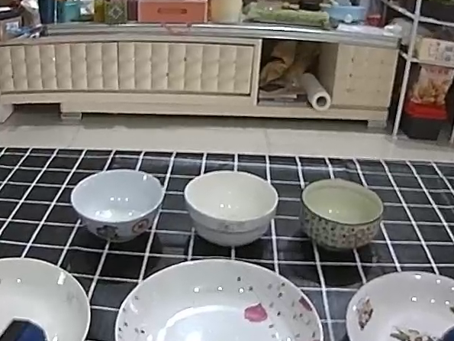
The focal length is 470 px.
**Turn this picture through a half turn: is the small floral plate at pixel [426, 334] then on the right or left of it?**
left

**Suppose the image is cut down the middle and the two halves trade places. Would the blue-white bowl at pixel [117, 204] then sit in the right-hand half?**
yes

